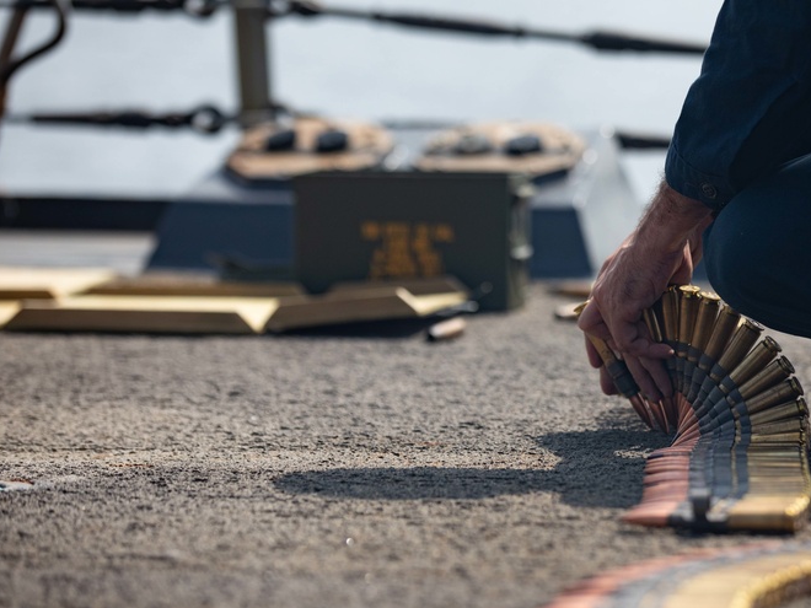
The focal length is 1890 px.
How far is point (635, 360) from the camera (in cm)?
154.5
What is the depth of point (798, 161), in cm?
154.3
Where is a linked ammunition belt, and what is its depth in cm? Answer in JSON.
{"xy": [702, 607], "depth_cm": 109.7}
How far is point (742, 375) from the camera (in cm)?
147.0
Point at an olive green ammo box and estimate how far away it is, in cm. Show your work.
Location: (415, 231)
Endpoints: (295, 221), (528, 238)
Apparent size = sqrt((528 - 295)**2 + (238 - 221)**2) = 234 px
Physical size ~ 32.2 cm
Distance = focal length * physical size / apparent size = 1890 * 32.2 / 234 = 260.1 cm
